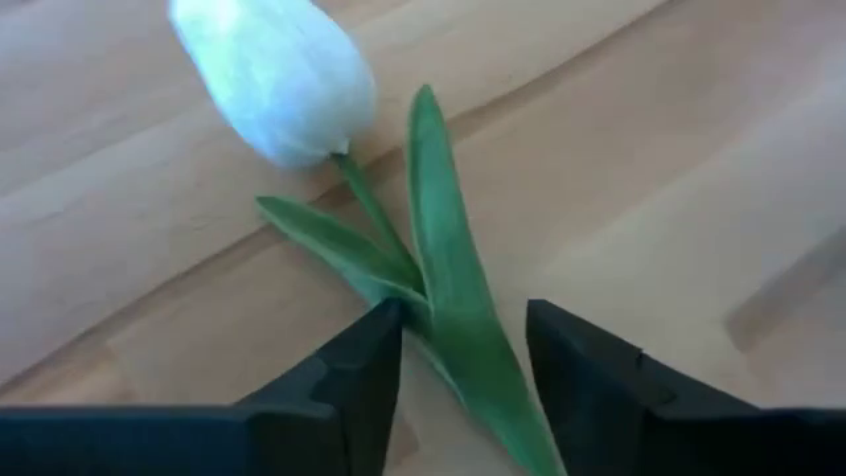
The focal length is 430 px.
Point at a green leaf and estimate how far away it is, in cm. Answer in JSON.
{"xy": [468, 341], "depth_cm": 10.1}
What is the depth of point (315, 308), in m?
0.116
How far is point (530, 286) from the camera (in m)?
0.126
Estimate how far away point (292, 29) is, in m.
0.095
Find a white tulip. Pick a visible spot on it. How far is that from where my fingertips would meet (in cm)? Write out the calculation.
Where the fingertips would meet: pixel (466, 316), depth ~ 11.0 cm
White tulip: pixel (280, 64), depth ~ 9.2 cm
Forward = object depth - fingertip depth = 9.2 - 11.0 = -1.8 cm
Right of the fingertips ~ -4.2 cm
Down from the fingertips ~ -5.7 cm
Total distance = sqrt(forward**2 + right**2 + down**2) = sqrt((-1.8)**2 + (-4.2)**2 + (-5.7)**2) = 7.3 cm
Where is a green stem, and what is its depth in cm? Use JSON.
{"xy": [350, 171], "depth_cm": 11.3}
